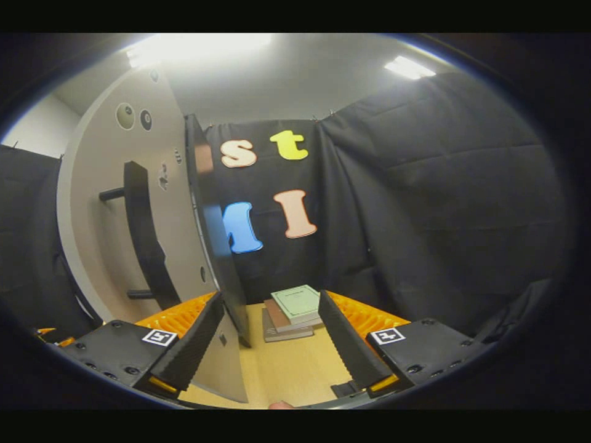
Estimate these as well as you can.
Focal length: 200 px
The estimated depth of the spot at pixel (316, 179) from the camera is 1024 mm.
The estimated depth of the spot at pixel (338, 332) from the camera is 106 mm.
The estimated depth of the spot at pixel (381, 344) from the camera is 68 mm.
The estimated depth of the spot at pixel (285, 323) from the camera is 568 mm.
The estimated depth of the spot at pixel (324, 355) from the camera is 431 mm.
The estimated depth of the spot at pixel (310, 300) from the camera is 667 mm.
